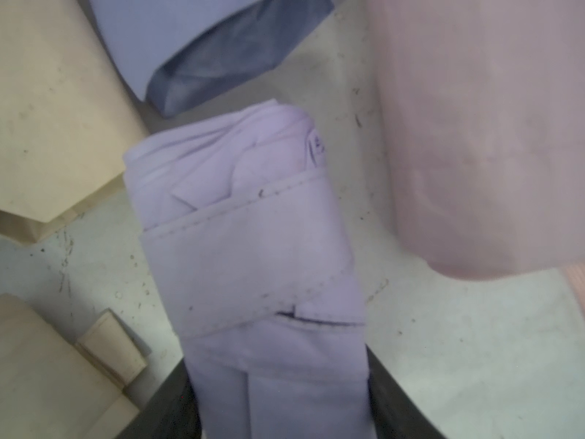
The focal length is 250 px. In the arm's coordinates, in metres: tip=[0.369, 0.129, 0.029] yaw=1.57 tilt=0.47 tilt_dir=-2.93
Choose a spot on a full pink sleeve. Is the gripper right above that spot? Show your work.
Full pink sleeve: at (499, 133)
Where the gripper would land: (281, 337)
Error right in the picture ~ 0.060 m
Error up in the picture ~ 0.071 m
Picture right, in the arm's axes = (cos(yaw), sin(yaw)) = (cos(1.57), sin(1.57)) = (0.001, 1.000)
Picture up, in the arm's axes = (-sin(yaw), cos(yaw)) = (-1.000, 0.001)
Move = error right * picture right + error up * picture up = 0.060 * (0.001, 1.000) + 0.071 * (-1.000, 0.001) = (-0.071, 0.060) m
New position = tip + move = (0.369, 0.129) + (-0.071, 0.060) = (0.298, 0.189) m
Length of the move = sqrt((-0.071)**2 + 0.060**2) = 0.093 m
Lined up (within 0.02 m)? 0.093 >= 0.02, so no
